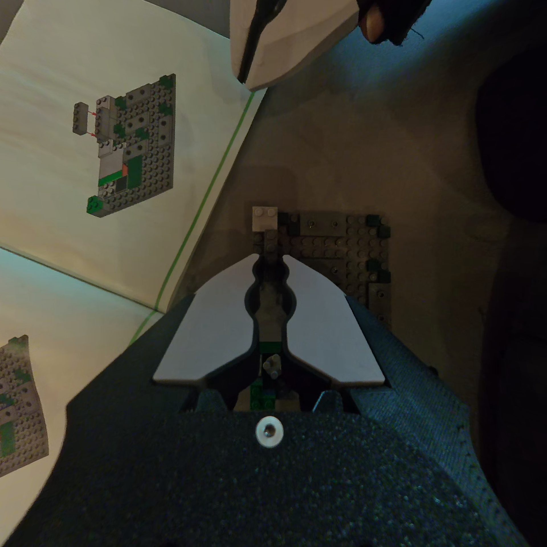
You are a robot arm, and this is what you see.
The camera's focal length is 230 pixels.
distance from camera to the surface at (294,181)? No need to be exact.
Judging by eye, the surface at (294,181) is 17 cm from the camera.
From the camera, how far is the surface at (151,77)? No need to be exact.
Judging by eye, the surface at (151,77) is 16 cm from the camera.
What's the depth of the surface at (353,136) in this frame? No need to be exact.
The surface at (353,136) sits 17 cm from the camera.
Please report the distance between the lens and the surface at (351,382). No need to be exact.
Looking through the camera, the surface at (351,382) is about 6 cm away.
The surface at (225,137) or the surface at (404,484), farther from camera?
Of the surface at (225,137) and the surface at (404,484), the camera is farther from the surface at (225,137).
